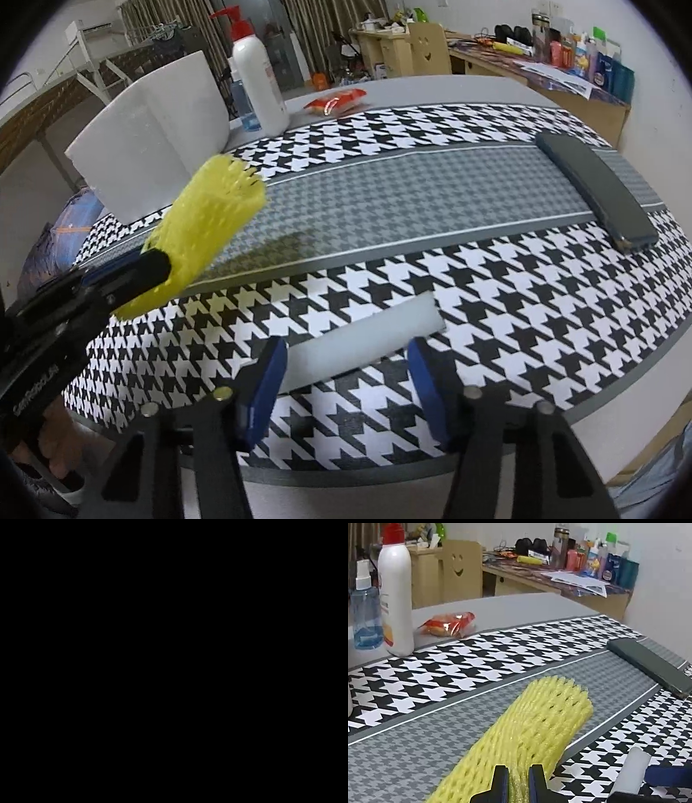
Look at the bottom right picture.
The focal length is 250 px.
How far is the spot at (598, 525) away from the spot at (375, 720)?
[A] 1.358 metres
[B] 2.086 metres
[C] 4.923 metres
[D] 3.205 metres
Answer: A
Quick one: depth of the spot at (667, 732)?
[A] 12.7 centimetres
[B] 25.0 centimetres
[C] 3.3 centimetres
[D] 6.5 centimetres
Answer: B
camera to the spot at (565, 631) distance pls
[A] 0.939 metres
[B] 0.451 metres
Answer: B
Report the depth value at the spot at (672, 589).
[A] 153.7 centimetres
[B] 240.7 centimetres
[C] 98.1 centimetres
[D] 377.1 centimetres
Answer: C
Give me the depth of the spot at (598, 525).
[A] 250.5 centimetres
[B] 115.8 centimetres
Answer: B
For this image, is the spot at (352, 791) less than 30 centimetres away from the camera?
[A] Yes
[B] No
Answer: A
